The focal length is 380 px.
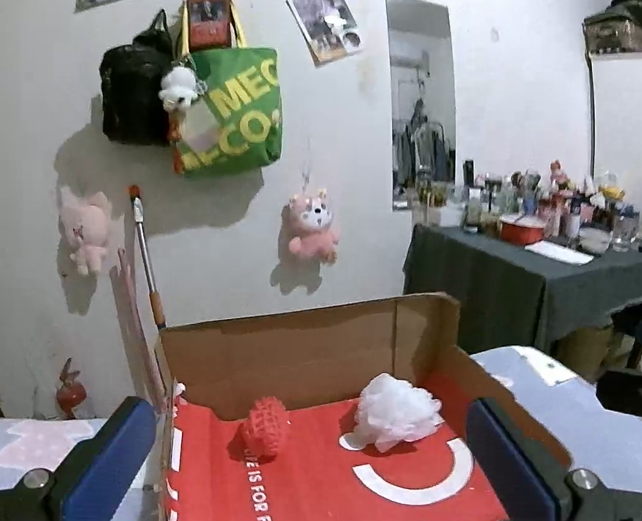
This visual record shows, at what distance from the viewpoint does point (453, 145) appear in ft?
4.613

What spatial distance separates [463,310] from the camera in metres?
1.166

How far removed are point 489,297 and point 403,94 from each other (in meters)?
0.793

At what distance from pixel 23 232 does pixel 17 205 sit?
9.7 centimetres

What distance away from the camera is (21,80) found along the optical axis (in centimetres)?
86.9

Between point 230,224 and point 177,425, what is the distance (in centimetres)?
93.8

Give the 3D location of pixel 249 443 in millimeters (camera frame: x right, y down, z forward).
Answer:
(-74, 190, 356)

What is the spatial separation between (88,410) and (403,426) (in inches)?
55.44

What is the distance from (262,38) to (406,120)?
0.599m

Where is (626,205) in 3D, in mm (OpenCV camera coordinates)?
(1420, -290, 1319)

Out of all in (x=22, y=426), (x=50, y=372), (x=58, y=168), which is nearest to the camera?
(x=22, y=426)

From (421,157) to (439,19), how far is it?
1.976 ft

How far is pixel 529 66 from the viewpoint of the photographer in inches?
55.73

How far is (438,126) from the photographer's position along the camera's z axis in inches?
53.75

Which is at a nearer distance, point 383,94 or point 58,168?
point 58,168

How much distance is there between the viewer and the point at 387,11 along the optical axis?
46.58 inches

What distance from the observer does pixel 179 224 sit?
1.186 meters

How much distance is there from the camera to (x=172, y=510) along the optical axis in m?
0.257

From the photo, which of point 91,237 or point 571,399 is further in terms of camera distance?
point 91,237

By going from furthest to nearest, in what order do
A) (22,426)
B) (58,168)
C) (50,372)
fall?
1. (50,372)
2. (58,168)
3. (22,426)

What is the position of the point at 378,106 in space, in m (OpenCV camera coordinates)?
(0.210, -0.560, 1.277)

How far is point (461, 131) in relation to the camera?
1.399m

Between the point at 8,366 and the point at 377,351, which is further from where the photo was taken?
the point at 8,366
